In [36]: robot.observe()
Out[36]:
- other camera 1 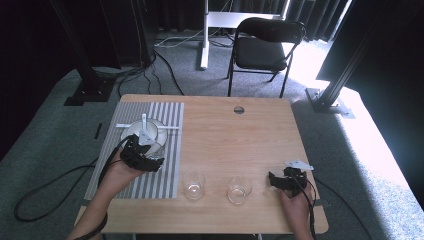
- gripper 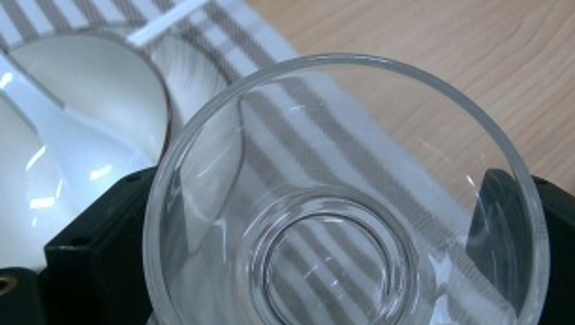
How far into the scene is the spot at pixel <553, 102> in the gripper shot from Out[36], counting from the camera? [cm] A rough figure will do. 23 cm.
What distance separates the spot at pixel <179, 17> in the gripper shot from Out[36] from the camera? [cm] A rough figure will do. 29 cm.
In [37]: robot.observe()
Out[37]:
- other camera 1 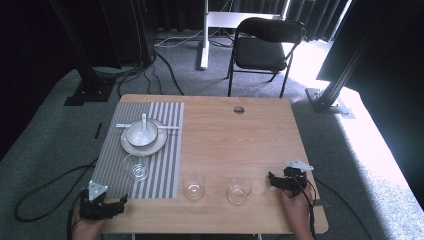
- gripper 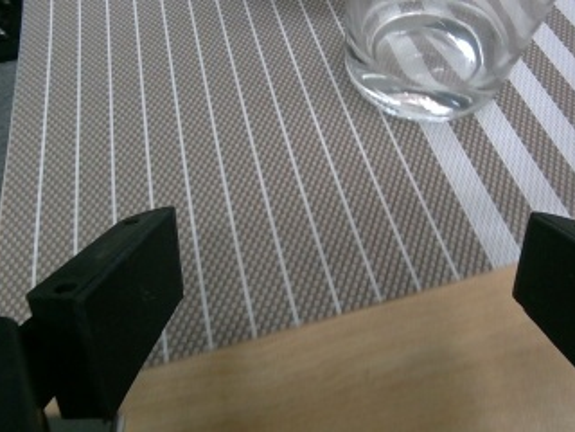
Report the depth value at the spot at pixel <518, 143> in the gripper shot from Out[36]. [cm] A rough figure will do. 22 cm.
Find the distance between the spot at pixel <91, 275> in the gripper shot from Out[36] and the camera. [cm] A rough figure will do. 6 cm.
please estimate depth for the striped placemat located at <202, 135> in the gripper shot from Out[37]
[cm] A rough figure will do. 15 cm.
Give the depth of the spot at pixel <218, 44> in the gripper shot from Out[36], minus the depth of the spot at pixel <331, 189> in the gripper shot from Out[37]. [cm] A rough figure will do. 14 cm.
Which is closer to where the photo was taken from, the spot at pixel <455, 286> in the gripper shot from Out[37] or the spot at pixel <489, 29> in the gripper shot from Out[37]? The spot at pixel <455, 286> in the gripper shot from Out[37].
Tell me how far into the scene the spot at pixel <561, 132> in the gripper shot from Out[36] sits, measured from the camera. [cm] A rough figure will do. 22 cm.
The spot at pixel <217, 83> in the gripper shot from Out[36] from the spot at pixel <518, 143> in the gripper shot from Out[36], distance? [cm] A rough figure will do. 18 cm.
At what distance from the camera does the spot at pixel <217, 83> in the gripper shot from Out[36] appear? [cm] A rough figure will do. 26 cm.
